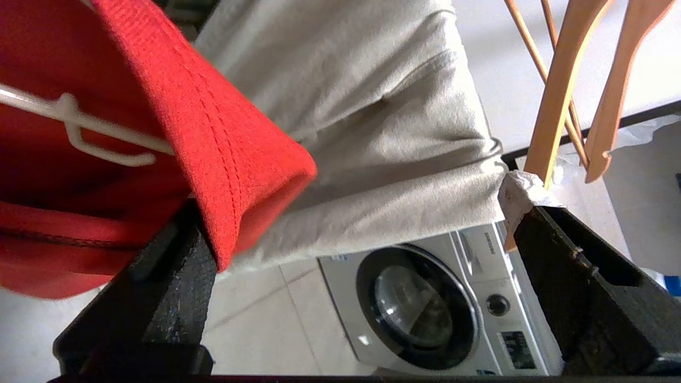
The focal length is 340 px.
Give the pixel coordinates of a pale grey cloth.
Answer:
(362, 117)

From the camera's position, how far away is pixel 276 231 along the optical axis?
0.443 metres

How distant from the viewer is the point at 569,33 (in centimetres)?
22.6

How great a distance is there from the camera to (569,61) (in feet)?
0.736

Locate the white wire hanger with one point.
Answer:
(80, 125)

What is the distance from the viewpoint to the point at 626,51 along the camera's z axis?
13.74 inches

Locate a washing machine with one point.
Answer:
(425, 308)
